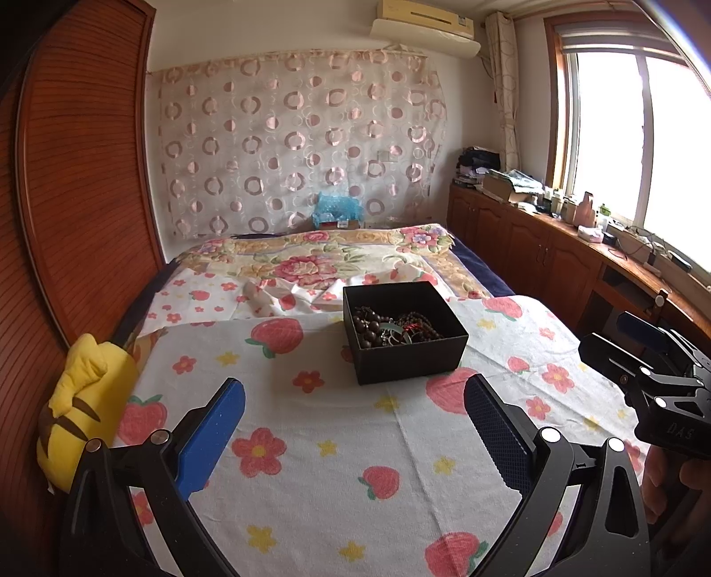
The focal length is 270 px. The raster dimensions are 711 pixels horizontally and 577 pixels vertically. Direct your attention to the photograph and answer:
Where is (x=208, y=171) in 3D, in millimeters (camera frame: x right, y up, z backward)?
(-1110, 984, -1677)

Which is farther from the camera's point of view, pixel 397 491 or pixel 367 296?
pixel 367 296

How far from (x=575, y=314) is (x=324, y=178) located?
1.93m

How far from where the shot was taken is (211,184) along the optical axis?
173.9cm

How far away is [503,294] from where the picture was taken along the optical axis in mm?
1004

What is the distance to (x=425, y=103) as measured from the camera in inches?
66.23

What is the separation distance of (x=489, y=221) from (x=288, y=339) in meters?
1.83

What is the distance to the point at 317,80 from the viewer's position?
1.49 m

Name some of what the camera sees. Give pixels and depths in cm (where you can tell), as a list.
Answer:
- strawberry-print sheet [311, 466]: 21.6 cm
- wooden wardrobe [80, 178]

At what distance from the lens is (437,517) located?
0.560 ft

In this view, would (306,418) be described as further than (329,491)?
Yes

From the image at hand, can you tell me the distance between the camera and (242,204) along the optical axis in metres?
1.88

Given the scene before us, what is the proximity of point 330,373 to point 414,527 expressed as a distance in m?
0.20

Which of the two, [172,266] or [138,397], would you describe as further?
[172,266]

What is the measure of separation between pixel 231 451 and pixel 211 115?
2.16 meters

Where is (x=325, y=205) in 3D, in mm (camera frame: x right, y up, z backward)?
(-235, 748, -2030)

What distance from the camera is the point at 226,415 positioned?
9.1cm

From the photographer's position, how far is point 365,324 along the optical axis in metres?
0.33
